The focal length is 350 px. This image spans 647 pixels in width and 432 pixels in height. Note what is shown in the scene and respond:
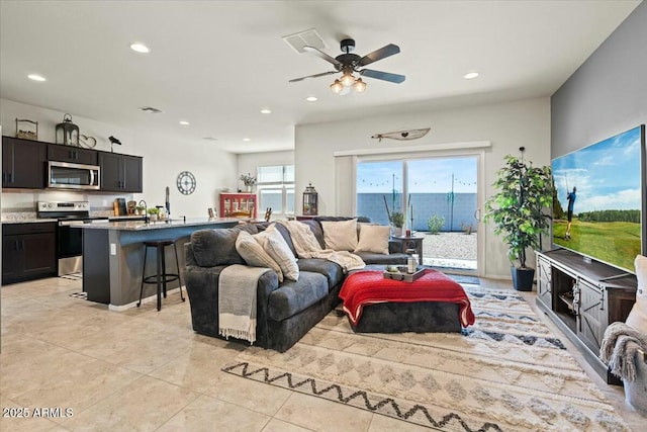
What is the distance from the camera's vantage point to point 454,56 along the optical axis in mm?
3693

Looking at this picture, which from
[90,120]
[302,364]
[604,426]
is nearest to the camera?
[604,426]

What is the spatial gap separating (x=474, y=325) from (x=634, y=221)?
155cm

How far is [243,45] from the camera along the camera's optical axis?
11.4ft

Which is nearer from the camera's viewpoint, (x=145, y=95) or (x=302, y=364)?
(x=302, y=364)

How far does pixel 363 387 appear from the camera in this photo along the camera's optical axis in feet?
7.77

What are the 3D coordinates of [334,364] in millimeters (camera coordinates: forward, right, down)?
(2652, 80, 1122)

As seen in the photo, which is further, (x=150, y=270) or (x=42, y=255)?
(x=42, y=255)

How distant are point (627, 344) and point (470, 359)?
98 cm

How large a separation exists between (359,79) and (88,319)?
3.64 meters

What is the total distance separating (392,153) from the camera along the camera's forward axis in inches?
234

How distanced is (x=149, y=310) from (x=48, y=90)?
3320 mm

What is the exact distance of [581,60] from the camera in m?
3.77

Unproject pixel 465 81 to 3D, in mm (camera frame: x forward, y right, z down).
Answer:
(4371, 1767, -1673)

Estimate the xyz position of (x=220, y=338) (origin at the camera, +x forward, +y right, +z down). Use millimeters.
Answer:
(3137, -916, 1092)

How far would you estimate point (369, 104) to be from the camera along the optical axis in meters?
5.31

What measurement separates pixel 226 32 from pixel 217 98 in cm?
191

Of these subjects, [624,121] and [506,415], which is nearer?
[506,415]

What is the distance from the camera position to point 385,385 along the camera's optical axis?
2.38 metres

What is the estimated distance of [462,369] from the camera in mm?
2574

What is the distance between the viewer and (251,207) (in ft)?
31.7

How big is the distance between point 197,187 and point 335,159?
4167 millimetres

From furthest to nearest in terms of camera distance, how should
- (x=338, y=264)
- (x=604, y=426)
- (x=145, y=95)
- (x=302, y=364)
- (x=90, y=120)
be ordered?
(x=90, y=120) → (x=145, y=95) → (x=338, y=264) → (x=302, y=364) → (x=604, y=426)
